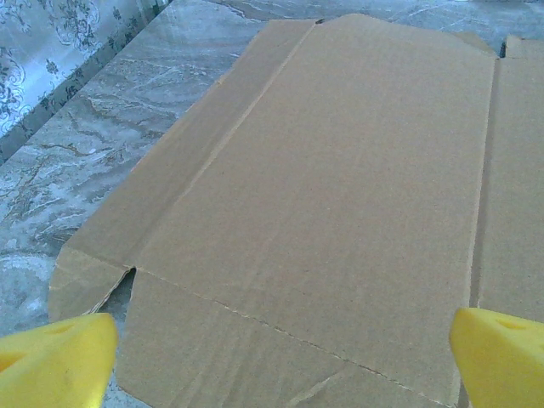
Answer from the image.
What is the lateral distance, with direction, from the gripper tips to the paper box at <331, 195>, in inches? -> Right: 1.2 in
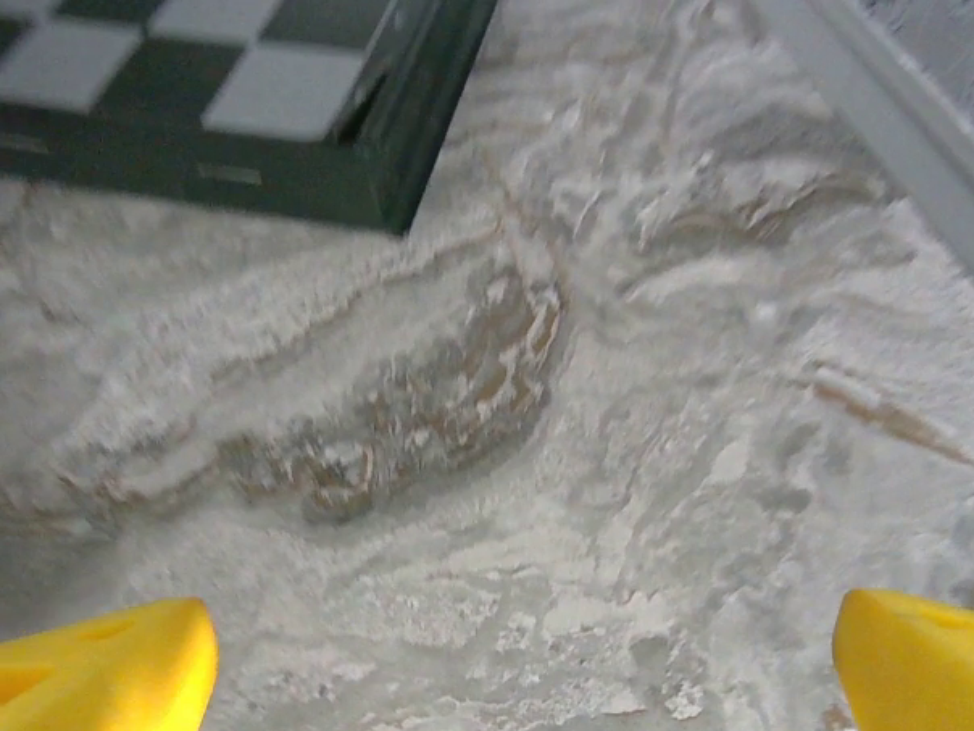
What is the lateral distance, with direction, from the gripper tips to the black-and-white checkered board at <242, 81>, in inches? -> Left: 3.5 in
